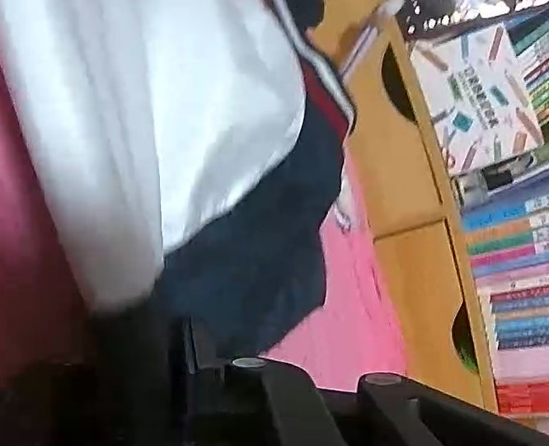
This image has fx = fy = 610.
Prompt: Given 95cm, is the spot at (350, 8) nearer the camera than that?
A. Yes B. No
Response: A

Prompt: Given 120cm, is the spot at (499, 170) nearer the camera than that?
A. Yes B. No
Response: A

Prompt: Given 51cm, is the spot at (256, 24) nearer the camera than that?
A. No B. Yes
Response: B

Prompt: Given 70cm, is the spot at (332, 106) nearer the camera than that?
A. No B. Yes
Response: B

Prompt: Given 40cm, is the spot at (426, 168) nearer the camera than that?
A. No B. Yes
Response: A

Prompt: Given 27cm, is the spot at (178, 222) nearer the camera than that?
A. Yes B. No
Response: A

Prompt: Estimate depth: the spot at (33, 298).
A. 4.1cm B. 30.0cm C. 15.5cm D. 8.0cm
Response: C

